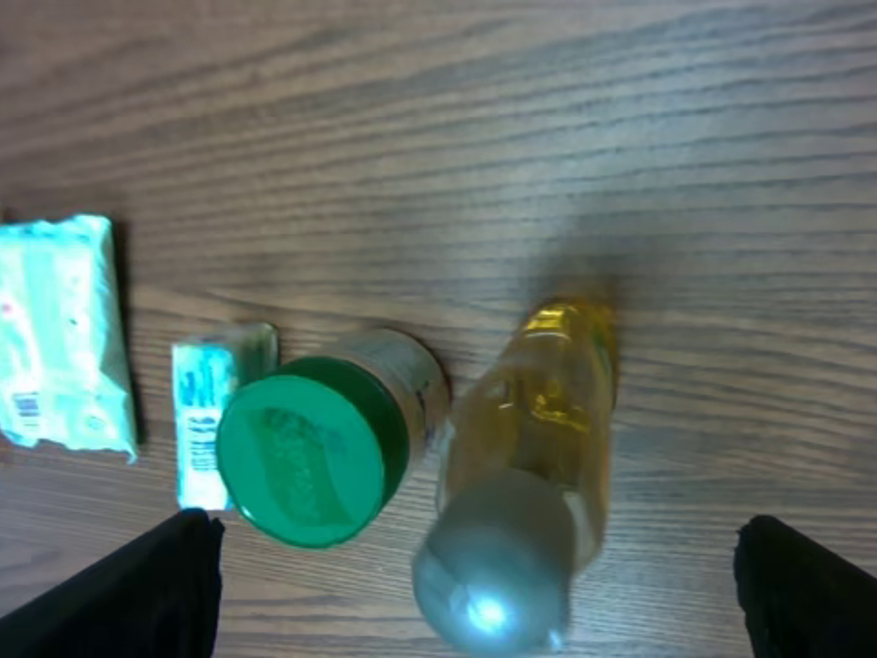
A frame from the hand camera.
If the image were mirrored left-to-right, which side would the bottle at (x=517, y=532) be on relative to the green-lidded jar, right or left? Left
The teal packet at (x=42, y=276) should sit in the middle of the final image. Adding canvas is not allowed, only trimming: which side, left or right? Right
If a tracker's offset is estimated x minus true x (rightward positive), and it put the estimate on the bottle at (x=517, y=532) when the truth was the green-lidded jar, is the offset positive or negative? Positive
Swiping the small packet at (x=220, y=359) toward the gripper: right or left, from the camera's view? Right
Two claims: the teal packet at (x=42, y=276) is to the left of the small packet at (x=220, y=359), or the teal packet at (x=42, y=276) is to the right of the small packet at (x=220, y=359), from the camera's view. Which direction appears in the true claim: right or left? Left
Measuring in pixels up from the bottom edge of the photo, is the bottle at (x=517, y=532) at a lesser height than the teal packet at (x=42, y=276)? Yes
